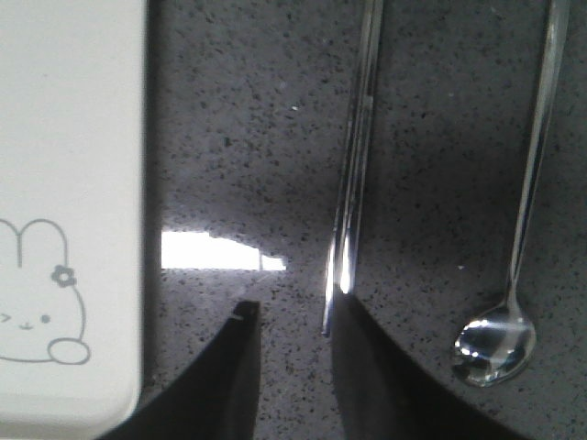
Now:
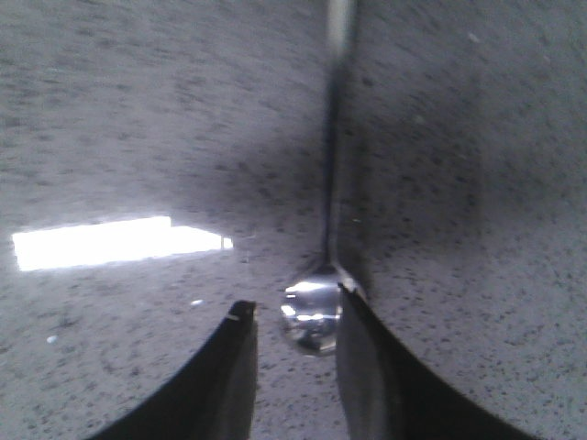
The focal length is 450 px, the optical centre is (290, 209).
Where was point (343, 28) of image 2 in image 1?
[548, 101]
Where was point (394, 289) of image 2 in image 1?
[557, 335]
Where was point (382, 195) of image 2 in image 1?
[559, 249]
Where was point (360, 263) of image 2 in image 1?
[530, 308]
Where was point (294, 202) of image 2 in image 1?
[479, 244]
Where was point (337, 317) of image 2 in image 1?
[501, 354]
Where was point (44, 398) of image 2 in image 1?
hidden
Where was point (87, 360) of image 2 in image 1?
[271, 358]
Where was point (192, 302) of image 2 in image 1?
hidden
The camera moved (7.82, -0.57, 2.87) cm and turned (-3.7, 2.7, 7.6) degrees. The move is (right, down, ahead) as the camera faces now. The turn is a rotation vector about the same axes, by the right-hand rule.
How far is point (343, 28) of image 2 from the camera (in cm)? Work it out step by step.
Match in image 1: (548, 101)
Lens distortion: small
With the camera's turn undone = (548, 101) rotated by (3.7, -2.7, -7.6) degrees = (507, 41)
Parallax in x = 507 - 343 = 164 px
Pixels from centre = 507 - 290 = 217 px
Depth = (focal length * move right - pixels from centre * move ahead) / parallax = (450 * 7.82 - 217 * 2.87) / 164 = (3519 - 622.79) / 164 = 2896.21 / 164 = 17.7 cm
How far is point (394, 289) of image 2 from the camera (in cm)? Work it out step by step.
Match in image 1: (557, 335)
Lens distortion: small
With the camera's turn undone = (557, 335) rotated by (3.7, -2.7, -7.6) degrees = (538, 268)
Parallax in x = 538 - 394 = 144 px
Pixels from centre = 538 - 290 = 248 px
Depth = (focal length * move right - pixels from centre * move ahead) / parallax = (450 * 7.82 - 248 * 2.87) / 144 = (3519 - 711.76) / 144 = 2807.24 / 144 = 19.5 cm
